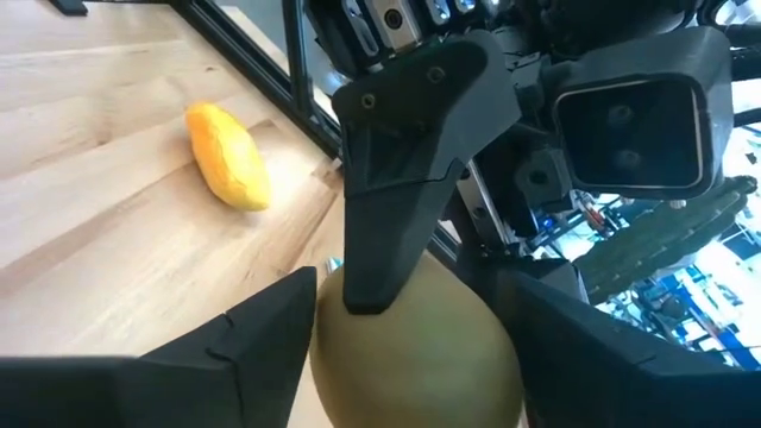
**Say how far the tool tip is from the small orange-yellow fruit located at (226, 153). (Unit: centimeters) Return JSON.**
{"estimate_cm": 28.6}

